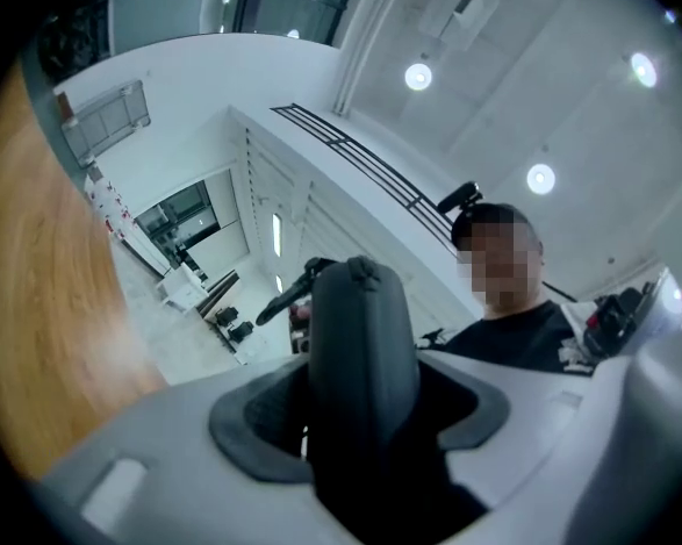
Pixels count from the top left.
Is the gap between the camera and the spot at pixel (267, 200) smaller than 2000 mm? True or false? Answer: false
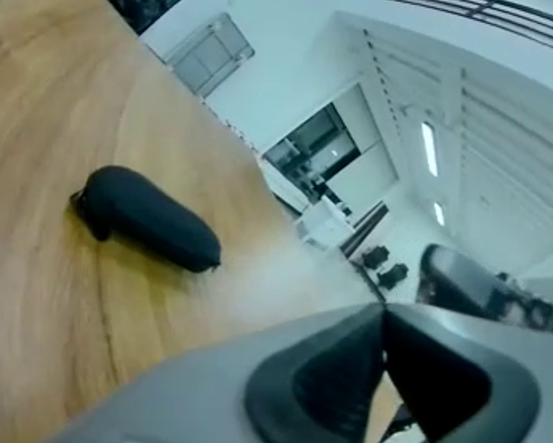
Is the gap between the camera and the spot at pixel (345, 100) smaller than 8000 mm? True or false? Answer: true
